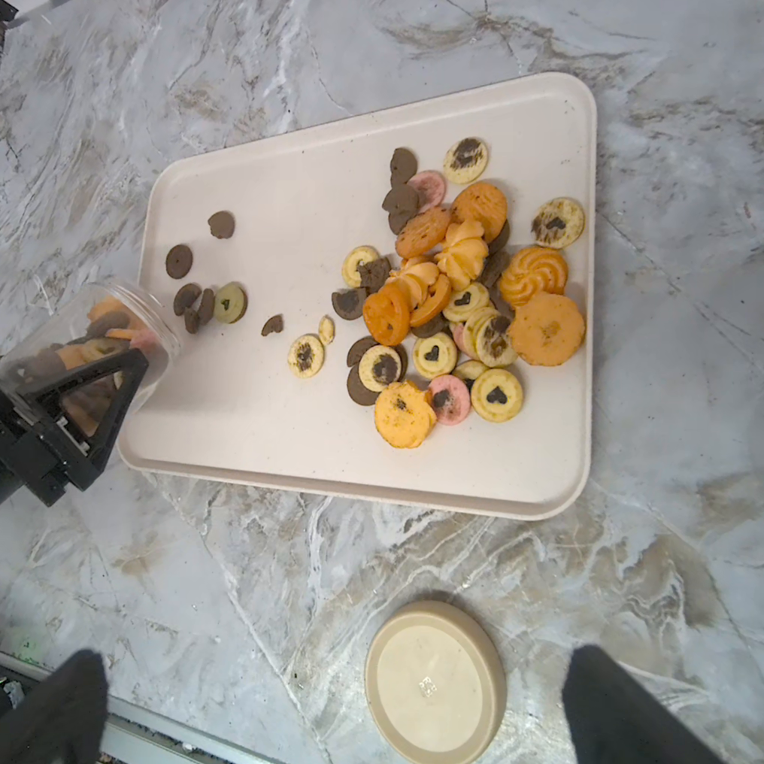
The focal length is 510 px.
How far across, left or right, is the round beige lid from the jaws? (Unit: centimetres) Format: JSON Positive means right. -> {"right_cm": 5.5}
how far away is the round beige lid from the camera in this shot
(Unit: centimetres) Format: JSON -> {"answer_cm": 29.4}
